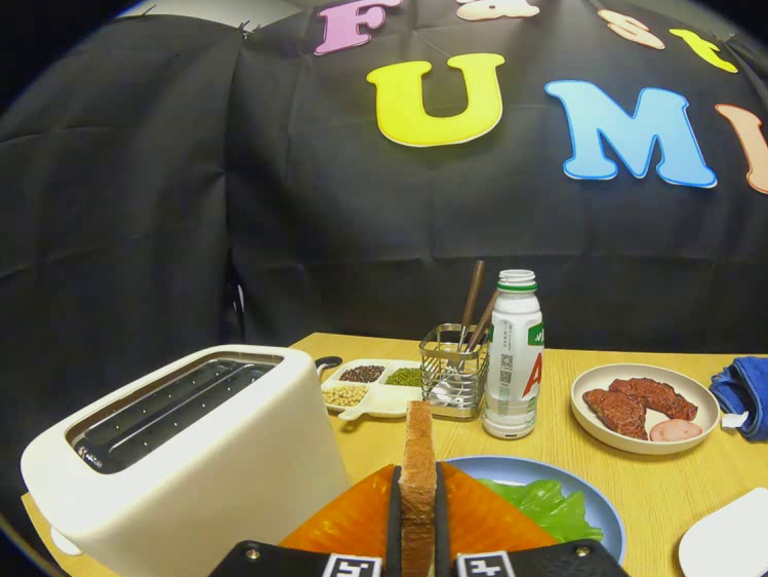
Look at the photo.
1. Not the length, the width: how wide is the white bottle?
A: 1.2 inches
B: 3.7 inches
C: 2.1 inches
C
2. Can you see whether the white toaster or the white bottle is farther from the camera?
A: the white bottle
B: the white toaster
A
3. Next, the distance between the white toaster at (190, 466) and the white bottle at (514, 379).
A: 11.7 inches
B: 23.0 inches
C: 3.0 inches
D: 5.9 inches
A
